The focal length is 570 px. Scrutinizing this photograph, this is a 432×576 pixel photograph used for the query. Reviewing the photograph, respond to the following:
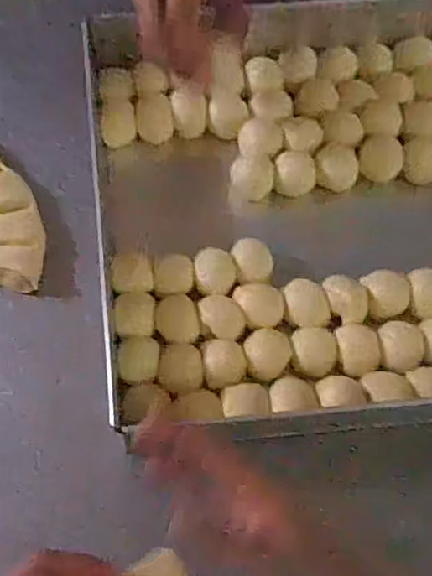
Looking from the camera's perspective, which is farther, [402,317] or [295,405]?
[402,317]

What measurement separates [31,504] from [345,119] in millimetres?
462

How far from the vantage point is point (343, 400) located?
447 millimetres

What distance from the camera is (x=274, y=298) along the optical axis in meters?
0.505

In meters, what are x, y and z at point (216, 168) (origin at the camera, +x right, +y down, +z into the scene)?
(0.000, -0.105, 0.585)

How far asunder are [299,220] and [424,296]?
138 millimetres

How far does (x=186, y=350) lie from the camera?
47.1 centimetres

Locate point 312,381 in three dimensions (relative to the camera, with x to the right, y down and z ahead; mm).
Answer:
(79, 78, 461)

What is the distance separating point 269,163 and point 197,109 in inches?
3.66

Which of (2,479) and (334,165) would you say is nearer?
(2,479)

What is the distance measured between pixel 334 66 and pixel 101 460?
453 millimetres

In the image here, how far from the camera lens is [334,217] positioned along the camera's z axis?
1.905 ft

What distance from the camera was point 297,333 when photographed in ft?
1.607

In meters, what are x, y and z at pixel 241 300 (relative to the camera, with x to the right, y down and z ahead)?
(0.021, 0.014, 0.501)

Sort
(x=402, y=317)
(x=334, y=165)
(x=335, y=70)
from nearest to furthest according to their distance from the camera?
(x=402, y=317) → (x=334, y=165) → (x=335, y=70)

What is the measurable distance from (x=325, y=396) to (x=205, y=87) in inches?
13.18

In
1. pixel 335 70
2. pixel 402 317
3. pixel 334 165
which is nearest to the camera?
pixel 402 317

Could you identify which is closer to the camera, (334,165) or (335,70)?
(334,165)

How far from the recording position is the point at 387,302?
0.508m

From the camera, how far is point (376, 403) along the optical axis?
44.5 centimetres

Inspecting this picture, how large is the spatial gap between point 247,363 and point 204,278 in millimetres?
85

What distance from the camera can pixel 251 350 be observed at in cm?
47.5

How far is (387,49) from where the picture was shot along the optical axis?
0.648 m
